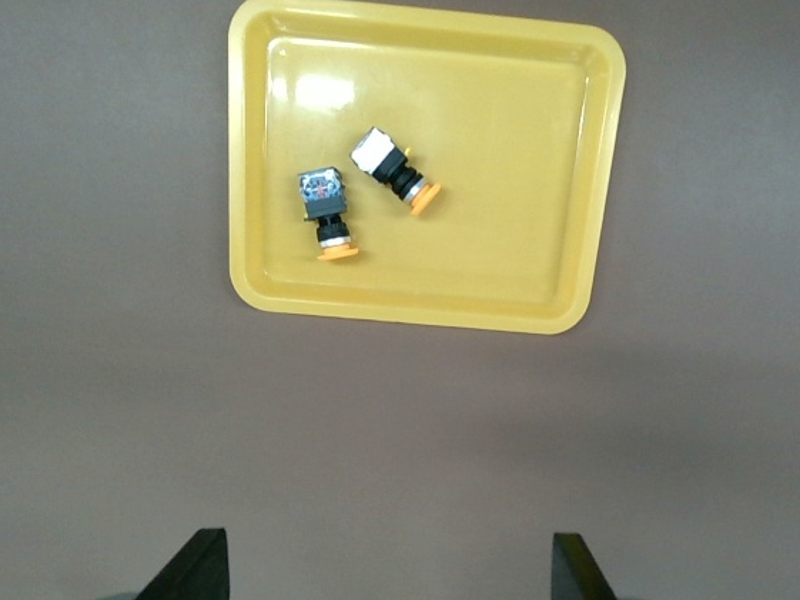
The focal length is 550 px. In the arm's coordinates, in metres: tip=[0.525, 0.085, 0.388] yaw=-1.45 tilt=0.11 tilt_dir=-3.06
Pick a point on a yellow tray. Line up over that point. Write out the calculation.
Yellow tray: pixel (502, 103)
Spot straight below the gripper: (417, 318)
Error right in the picture ~ 0.080 m
Error up in the picture ~ 0.193 m
Picture right, in the arm's axes = (cos(yaw), sin(yaw)) = (cos(-1.45), sin(-1.45)) = (0.121, -0.993)
Picture up, in the arm's axes = (-sin(yaw), cos(yaw)) = (0.993, 0.121)
Move = error right * picture right + error up * picture up = 0.080 * (0.121, -0.993) + 0.193 * (0.993, 0.121) = (0.201, -0.056) m
Goal = tip + move = (0.525, 0.085) + (0.201, -0.056) = (0.726, 0.029) m
Length of the move = sqrt(0.201**2 + (-0.056)**2) = 0.209 m
Already lined up (within 0.02 m)? 0.209 >= 0.02, so no
